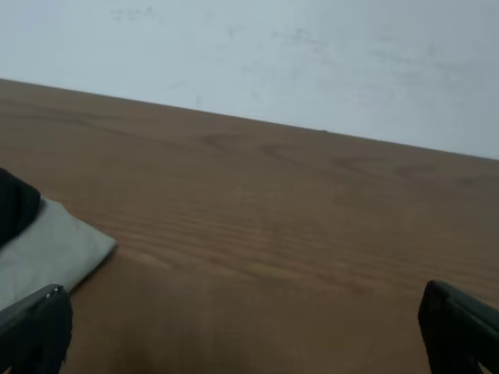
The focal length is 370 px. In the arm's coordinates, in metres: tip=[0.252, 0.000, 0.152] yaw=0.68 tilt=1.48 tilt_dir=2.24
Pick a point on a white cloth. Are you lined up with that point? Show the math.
White cloth: pixel (59, 249)
Where the gripper would land if lowered straight down: below the picture
Offset right in the picture ≈ -0.109 m
Offset up in the picture ≈ 0.137 m
Picture right, in the arm's axes = (cos(yaw), sin(yaw)) = (cos(0.68), sin(0.68)) = (0.778, 0.629)
Picture up, in the arm's axes = (-sin(yaw), cos(yaw)) = (-0.629, 0.778)
Move = offset right * picture right + offset up * picture up = -0.109 * (0.778, 0.629) + 0.137 * (-0.629, 0.778) = (-0.171, 0.038) m
Target = tip + move = (0.252, 0.000) + (-0.171, 0.038) = (0.081, 0.038) m
Distance to move = sqrt((-0.171)^2 + 0.038^2) = 0.175 m
Lined up (within 0.02 m)? 0.175 >= 0.02, so no
